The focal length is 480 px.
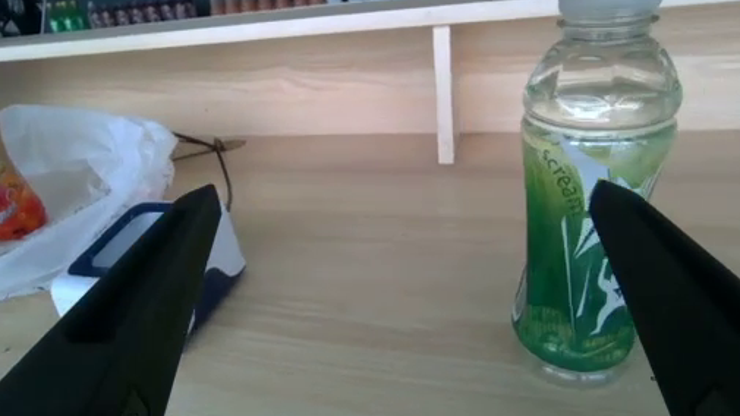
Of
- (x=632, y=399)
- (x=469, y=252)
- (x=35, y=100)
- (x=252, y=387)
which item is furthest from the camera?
(x=35, y=100)

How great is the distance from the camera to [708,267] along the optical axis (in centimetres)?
8.6

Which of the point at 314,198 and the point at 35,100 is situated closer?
the point at 314,198

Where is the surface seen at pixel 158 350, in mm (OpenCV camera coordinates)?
(-38, 25, 85)

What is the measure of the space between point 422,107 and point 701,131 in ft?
1.098

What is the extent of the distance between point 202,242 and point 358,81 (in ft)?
1.950

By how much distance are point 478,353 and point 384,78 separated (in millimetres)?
441

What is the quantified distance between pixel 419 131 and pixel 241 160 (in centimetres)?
25.2

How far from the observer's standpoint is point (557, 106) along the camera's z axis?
210 millimetres

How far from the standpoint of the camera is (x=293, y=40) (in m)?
0.673

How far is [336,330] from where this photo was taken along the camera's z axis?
0.356 m

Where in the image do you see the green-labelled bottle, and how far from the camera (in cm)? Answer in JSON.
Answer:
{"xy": [561, 260], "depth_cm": 23.4}

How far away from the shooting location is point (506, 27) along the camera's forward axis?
57.0 centimetres

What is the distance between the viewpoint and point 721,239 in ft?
1.279

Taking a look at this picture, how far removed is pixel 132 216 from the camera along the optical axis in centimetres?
40.9

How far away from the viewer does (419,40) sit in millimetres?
621

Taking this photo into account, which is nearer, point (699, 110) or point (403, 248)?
point (403, 248)

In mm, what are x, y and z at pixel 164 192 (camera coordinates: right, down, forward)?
(-245, -18, 575)
